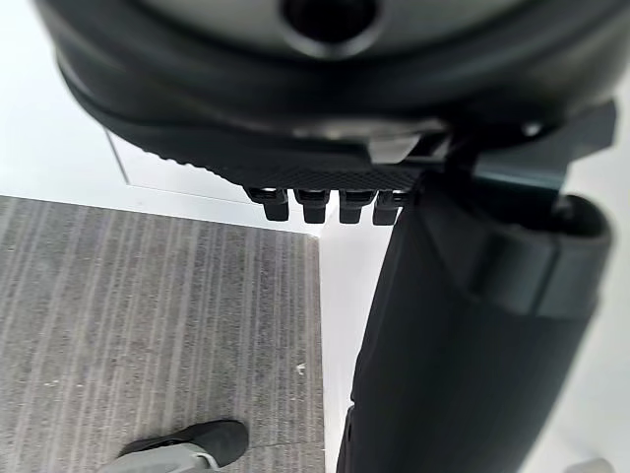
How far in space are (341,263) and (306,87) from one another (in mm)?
533

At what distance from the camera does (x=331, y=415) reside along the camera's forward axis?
55.2 centimetres

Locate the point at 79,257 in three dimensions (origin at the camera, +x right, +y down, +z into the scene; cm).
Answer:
(-45.9, 1.2, 54.5)

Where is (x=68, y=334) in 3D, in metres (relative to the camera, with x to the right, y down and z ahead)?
(-0.441, 0.142, 0.500)

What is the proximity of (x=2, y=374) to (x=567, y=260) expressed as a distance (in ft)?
2.327

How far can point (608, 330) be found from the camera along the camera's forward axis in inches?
6.36

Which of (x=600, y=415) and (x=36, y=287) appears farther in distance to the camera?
(x=36, y=287)

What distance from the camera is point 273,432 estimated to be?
551 millimetres

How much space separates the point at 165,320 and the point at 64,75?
585mm

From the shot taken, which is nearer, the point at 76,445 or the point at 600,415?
the point at 600,415

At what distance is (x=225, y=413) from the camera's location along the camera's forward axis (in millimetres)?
536

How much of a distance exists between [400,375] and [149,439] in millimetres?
598

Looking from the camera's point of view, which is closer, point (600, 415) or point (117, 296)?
point (600, 415)

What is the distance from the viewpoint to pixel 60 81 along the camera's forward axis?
13.75 inches

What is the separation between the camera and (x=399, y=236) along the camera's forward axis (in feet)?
0.214

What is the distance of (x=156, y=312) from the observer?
55.5cm

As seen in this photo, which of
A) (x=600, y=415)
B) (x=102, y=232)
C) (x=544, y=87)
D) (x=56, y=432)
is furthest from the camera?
(x=102, y=232)

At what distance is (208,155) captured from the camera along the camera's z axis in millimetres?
61

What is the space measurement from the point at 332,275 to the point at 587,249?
0.577m

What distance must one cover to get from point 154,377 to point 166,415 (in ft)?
0.219

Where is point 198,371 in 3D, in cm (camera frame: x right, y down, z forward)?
(-23.9, 22.0, 54.5)

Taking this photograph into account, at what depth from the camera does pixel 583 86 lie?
45 mm

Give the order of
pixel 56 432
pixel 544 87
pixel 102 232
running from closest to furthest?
pixel 544 87 < pixel 56 432 < pixel 102 232
